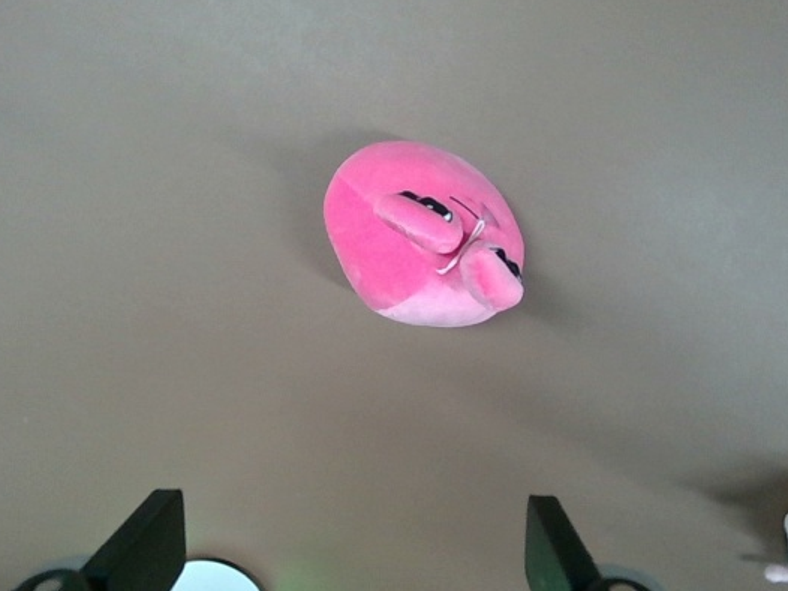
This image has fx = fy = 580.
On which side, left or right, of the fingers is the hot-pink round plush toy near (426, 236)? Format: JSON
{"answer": "right"}
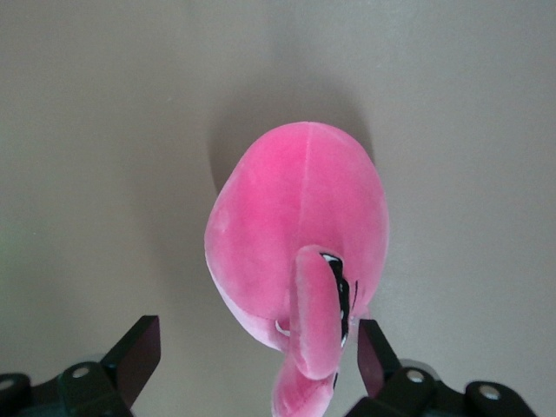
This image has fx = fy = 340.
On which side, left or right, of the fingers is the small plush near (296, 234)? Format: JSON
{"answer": "right"}
